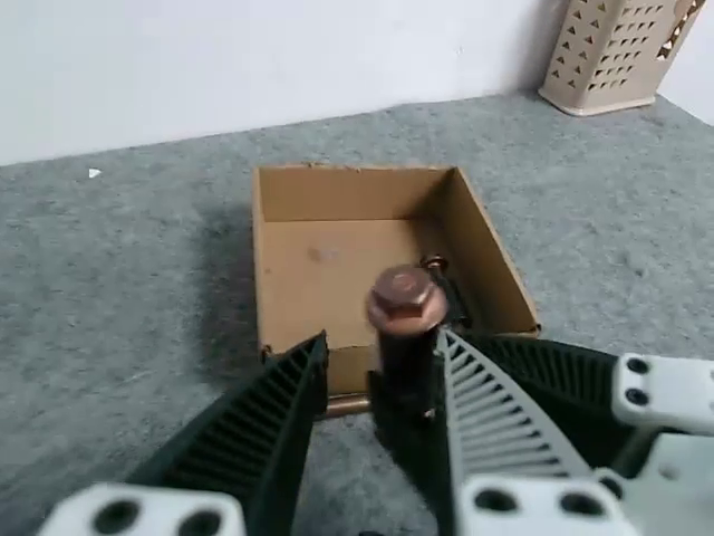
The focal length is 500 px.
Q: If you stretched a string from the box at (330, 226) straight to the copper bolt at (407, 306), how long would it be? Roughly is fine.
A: 265 mm.
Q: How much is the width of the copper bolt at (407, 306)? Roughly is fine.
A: 20 mm.
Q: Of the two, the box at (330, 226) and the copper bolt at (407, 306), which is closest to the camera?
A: The copper bolt.
